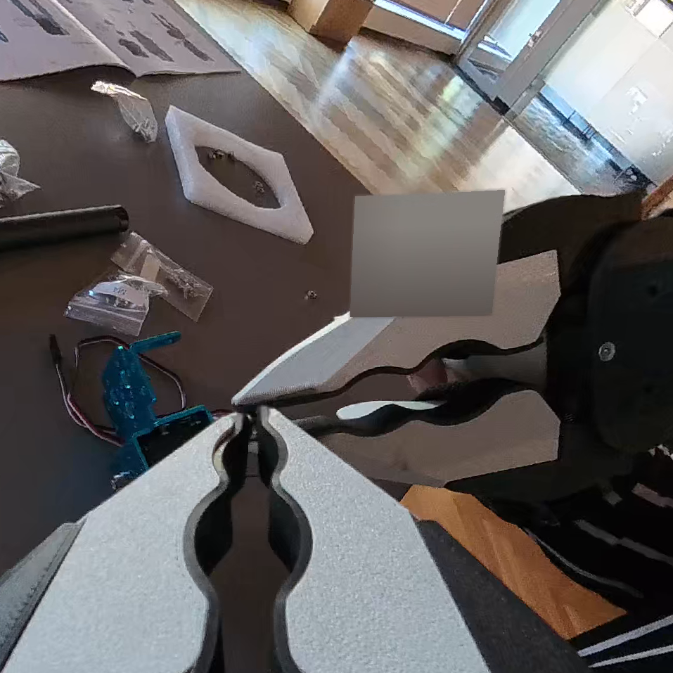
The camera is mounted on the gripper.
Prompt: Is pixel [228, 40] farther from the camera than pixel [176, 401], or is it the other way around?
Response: Pixel [228, 40]

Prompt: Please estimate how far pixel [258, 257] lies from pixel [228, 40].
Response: 179.3 inches

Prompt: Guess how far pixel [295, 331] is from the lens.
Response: 16.7 inches

